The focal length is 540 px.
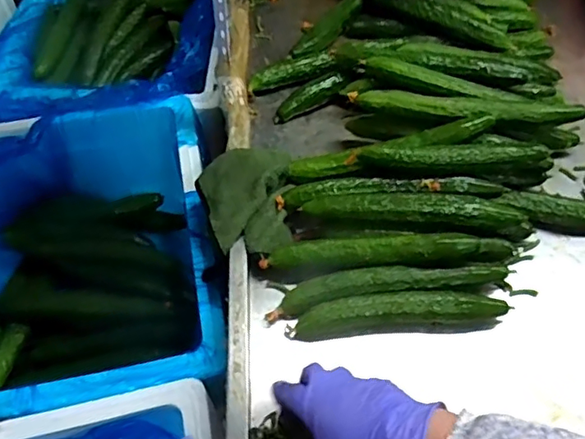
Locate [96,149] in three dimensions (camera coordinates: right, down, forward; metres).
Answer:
(-0.310, -0.111, 0.867)

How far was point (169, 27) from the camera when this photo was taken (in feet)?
3.413

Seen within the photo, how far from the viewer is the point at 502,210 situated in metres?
0.590

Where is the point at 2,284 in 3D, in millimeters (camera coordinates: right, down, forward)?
(-438, 98, 831)

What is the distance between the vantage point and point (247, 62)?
79.1 cm

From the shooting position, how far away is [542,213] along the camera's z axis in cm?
63.7

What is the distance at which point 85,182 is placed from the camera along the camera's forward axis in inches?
36.59

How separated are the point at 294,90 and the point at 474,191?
0.981ft

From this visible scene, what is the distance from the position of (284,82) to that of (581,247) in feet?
1.454

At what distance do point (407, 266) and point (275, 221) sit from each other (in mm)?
154

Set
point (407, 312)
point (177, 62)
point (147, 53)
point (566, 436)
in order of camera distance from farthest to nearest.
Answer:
point (147, 53)
point (177, 62)
point (407, 312)
point (566, 436)

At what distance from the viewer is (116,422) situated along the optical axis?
0.575 metres

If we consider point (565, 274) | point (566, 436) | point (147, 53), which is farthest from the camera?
point (147, 53)

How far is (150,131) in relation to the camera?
84.6cm

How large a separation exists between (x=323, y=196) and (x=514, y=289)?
0.239 m

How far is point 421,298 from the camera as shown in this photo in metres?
0.560

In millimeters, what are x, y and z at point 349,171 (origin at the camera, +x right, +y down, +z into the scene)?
(68, -57, 645)

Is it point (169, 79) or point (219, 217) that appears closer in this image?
point (219, 217)

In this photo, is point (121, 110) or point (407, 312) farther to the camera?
point (121, 110)

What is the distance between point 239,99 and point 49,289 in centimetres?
40.7

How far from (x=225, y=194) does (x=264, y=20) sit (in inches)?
14.62

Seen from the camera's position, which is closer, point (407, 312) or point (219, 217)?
point (407, 312)

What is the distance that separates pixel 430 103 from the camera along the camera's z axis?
0.638 metres
